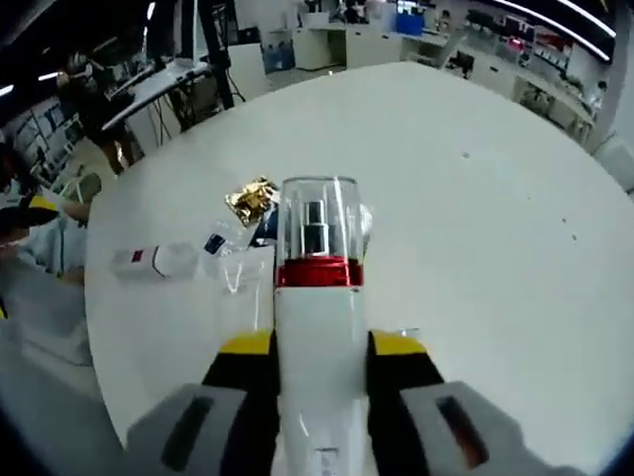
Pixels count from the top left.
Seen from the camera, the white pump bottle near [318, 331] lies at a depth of 9.2 centimetres.
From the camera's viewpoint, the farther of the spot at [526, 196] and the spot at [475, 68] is the spot at [475, 68].
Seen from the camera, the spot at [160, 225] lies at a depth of 27.6 centimetres.
